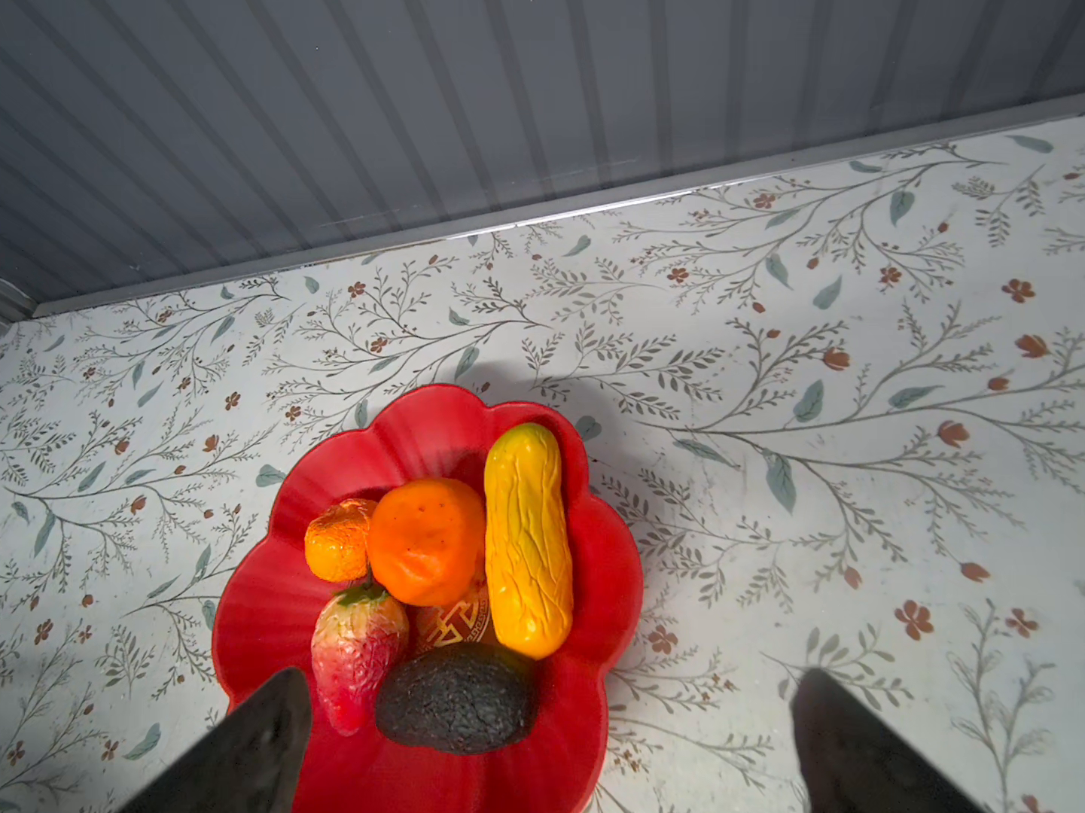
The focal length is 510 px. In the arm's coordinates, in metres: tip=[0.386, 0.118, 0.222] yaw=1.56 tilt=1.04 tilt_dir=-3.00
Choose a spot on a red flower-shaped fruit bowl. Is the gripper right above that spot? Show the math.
Red flower-shaped fruit bowl: pixel (395, 807)
Spot straight below the gripper: (647, 726)
Offset right in the image ≈ -0.132 m
Offset up in the image ≈ -0.033 m
Image right, in the arm's axes = (cos(yaw), sin(yaw)) = (cos(1.56), sin(1.56)) = (0.011, 1.000)
Image up, in the arm's axes = (-sin(yaw), cos(yaw)) = (-1.000, 0.011)
Move = offset right × image right + offset up × image up = -0.132 × (0.011, 1.000) + (-0.033) × (-1.000, 0.011) = (0.032, -0.132) m
Target = tip + move = (0.386, 0.118) + (0.032, -0.132) = (0.418, -0.014) m
Length of the move = √(0.032² + (-0.132)²) = 0.136 m
Lined up (within 0.02 m)? 0.136 ≥ 0.02, so no
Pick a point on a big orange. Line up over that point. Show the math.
Big orange: pixel (425, 531)
Spot straight below the gripper: (647, 726)
Offset right in the image ≈ -0.106 m
Offset up in the image ≈ 0.087 m
Image right, in the arm's axes = (cos(yaw), sin(yaw)) = (cos(1.56), sin(1.56)) = (0.011, 1.000)
Image up, in the arm's axes = (-sin(yaw), cos(yaw)) = (-1.000, 0.011)
Move = offset right × image right + offset up × image up = -0.106 × (0.011, 1.000) + 0.087 × (-1.000, 0.011) = (-0.088, -0.105) m
Target = tip + move = (0.386, 0.118) + (-0.088, -0.105) = (0.298, 0.013) m
Length of the move = √((-0.088)² + (-0.105)²) = 0.137 m
Lined up to begin with (within 0.02 m)? 0.137 ≥ 0.02, so no
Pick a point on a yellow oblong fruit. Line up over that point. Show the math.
Yellow oblong fruit: pixel (526, 540)
Spot straight below the gripper: (647, 726)
Offset right in the image ≈ -0.053 m
Offset up in the image ≈ 0.081 m
Image right, in the arm's axes = (cos(yaw), sin(yaw)) = (cos(1.56), sin(1.56)) = (0.011, 1.000)
Image up, in the arm's axes = (-sin(yaw), cos(yaw)) = (-1.000, 0.011)
Move = offset right × image right + offset up × image up = -0.053 × (0.011, 1.000) + 0.081 × (-1.000, 0.011) = (-0.082, -0.052) m
Target = tip + move = (0.386, 0.118) + (-0.082, -0.052) = (0.304, 0.066) m
Length of the move = √((-0.082)² + (-0.052)²) = 0.097 m
Lined up to begin with (within 0.02 m)? 0.097 ≥ 0.02, so no
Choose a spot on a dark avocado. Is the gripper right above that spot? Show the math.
Dark avocado: pixel (461, 697)
Spot straight below the gripper: (647, 726)
Offset right in the image ≈ -0.087 m
Offset up in the image ≈ 0.012 m
Image right, in the arm's axes = (cos(yaw), sin(yaw)) = (cos(1.56), sin(1.56)) = (0.011, 1.000)
Image up, in the arm's axes = (-sin(yaw), cos(yaw)) = (-1.000, 0.011)
Move = offset right × image right + offset up × image up = -0.087 × (0.011, 1.000) + 0.012 × (-1.000, 0.011) = (-0.013, -0.087) m
Target = tip + move = (0.386, 0.118) + (-0.013, -0.087) = (0.373, 0.031) m
Length of the move = √((-0.013)² + (-0.087)²) = 0.088 m
Lined up (within 0.02 m)? 0.088 ≥ 0.02, so no
